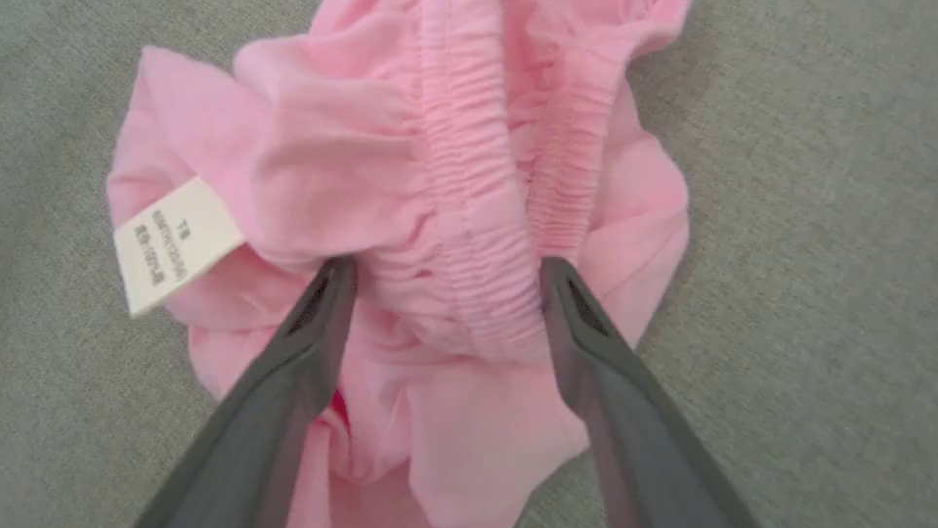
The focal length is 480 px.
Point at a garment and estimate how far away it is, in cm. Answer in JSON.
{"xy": [415, 138], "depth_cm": 10.3}
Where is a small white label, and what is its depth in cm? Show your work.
Pixel: (181, 236)
Edge pixels: (122, 276), (226, 206)
Span in the image = sqrt((226 - 122)**2 + (276 - 206)**2) = 125 px
True span ~ 2.7 cm
Distance from the camera = focal length * true span / span in the image = 480 * 2.7 / 125 = 10.4 cm
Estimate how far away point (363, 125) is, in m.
0.103
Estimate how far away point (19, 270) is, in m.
0.175
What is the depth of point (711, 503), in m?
0.057
